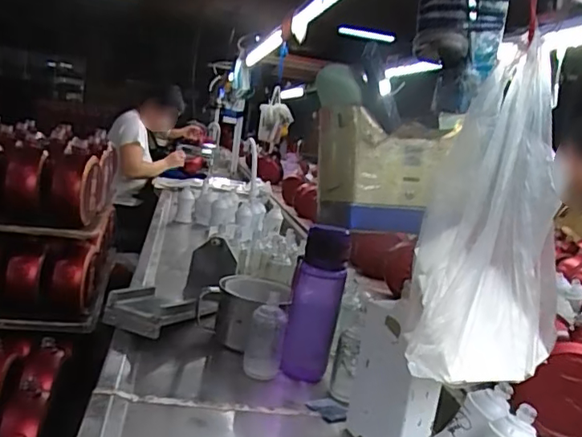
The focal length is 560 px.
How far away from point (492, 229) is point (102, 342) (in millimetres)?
817

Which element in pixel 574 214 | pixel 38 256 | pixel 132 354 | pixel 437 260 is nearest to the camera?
pixel 437 260

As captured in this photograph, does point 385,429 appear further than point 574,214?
No

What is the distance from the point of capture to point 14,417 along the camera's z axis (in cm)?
78.6

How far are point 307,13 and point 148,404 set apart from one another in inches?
63.95

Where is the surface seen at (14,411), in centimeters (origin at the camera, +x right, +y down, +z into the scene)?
(-38.9, 27.2, 79.0)

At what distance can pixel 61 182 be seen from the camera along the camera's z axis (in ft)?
3.276

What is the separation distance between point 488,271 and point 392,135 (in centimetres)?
18.1

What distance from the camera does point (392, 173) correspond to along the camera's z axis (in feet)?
2.066

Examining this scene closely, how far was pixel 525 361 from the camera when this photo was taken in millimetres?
567

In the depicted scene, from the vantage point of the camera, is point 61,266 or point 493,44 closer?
point 493,44

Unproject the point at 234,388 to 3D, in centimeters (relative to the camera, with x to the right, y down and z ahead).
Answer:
(-7.8, 23.5, 77.5)

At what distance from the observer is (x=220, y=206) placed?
1765 millimetres

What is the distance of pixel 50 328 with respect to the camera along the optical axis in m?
1.036

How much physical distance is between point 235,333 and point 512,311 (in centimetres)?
46.9

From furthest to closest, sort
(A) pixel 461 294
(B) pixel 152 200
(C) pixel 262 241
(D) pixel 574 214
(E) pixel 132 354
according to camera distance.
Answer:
(B) pixel 152 200
(D) pixel 574 214
(C) pixel 262 241
(E) pixel 132 354
(A) pixel 461 294

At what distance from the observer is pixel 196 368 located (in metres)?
0.818

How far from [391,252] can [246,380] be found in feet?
1.880

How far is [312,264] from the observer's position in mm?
828

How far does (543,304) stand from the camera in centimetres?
59.2

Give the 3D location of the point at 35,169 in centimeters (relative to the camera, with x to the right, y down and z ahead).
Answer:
(-45.2, -8.6, 99.3)

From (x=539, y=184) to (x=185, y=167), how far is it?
229.3 centimetres

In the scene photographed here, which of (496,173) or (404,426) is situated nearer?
(496,173)
